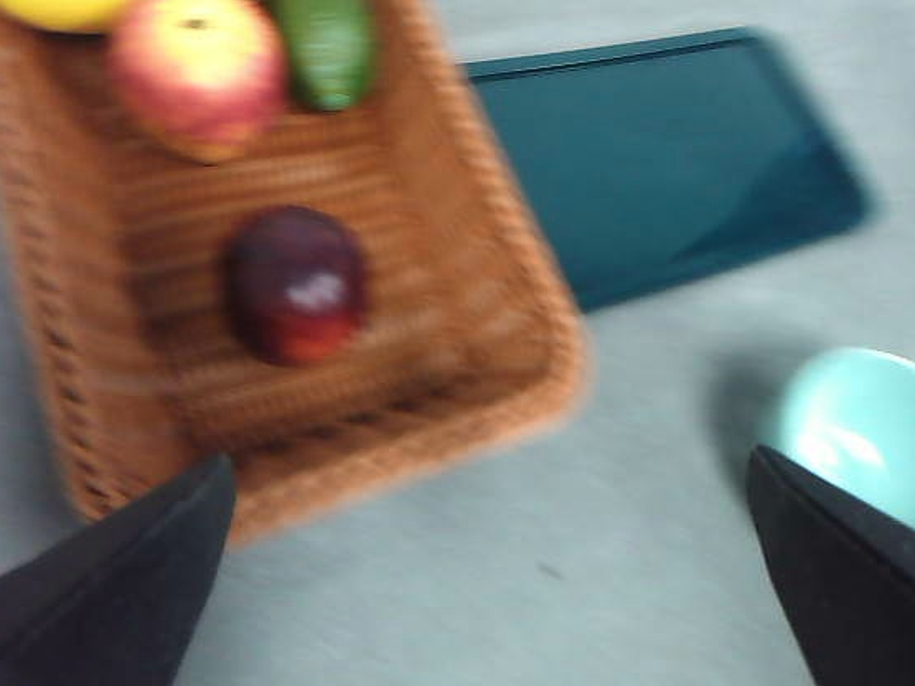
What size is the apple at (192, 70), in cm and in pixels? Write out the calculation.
True size: about 7.2 cm
Edge pixels: (140, 123), (258, 5)
Apparent size = sqrt((258 - 140)^2 + (123 - 5)^2) = 167 px
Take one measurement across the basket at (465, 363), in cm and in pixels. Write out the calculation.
True size: about 19.7 cm
Edge pixels: (16, 280), (505, 165)
Apparent size = sqrt((505 - 16)^2 + (280 - 165)^2) = 502 px
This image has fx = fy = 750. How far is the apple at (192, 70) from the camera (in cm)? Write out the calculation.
Depth = focal length * true size / apparent size = 750 * 7.2 / 167 = 32.3 cm
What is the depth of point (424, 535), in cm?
32.5
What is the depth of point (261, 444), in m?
0.314
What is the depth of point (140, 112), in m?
0.315
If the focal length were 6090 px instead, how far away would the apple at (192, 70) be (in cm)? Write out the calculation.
Depth = focal length * true size / apparent size = 6090 * 7.2 / 167 = 262.6 cm
